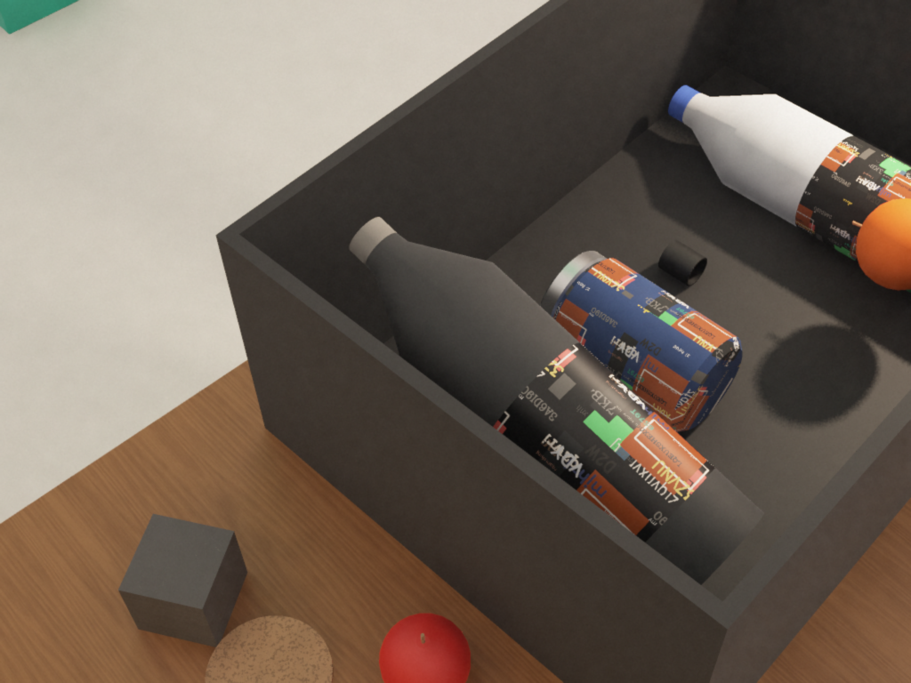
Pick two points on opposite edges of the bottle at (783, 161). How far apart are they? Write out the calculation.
Real size ≈ 8.5 cm
Edge pixels: (759, 204), (811, 114)
Apparent size = √((811 − 759)² + (204 − 114)²) = 104 px
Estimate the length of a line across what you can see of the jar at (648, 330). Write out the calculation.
Real size ≈ 15.5 cm
Edge pixels: (572, 260), (722, 398)
Apparent size = √((722 − 572)² + (398 − 260)²) = 204 px
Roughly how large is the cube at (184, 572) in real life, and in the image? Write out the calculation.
Real size ≈ 8.2 cm
Edge pixels: (169, 636), (196, 523)
Apparent size = √((196 − 169)² + (636 − 523)²) = 116 px
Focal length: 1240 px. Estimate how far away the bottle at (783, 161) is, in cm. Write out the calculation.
Depth = focal length × real size ÷ apparent size = 1240 × 8.5 ÷ 104 = 101.3 cm
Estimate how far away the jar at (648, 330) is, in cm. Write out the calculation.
Depth = focal length × real size ÷ apparent size = 1240 × 15.5 ÷ 204 = 94.2 cm
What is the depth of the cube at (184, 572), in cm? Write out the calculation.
Depth = focal length × real size ÷ apparent size = 1240 × 8.2 ÷ 116 = 87.7 cm
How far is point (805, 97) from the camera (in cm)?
117.1
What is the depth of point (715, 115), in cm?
107.7
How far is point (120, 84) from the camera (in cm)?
256.3
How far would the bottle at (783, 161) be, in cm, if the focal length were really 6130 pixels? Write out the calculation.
Depth = focal length × real size ÷ apparent size = 6130 × 8.5 ÷ 104 = 501.0 cm
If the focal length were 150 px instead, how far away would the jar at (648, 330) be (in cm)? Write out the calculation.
Depth = focal length × real size ÷ apparent size = 150 × 15.5 ÷ 204 = 11.4 cm
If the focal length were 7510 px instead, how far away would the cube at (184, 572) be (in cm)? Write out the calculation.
Depth = focal length × real size ÷ apparent size = 7510 × 8.2 ÷ 116 = 530.9 cm
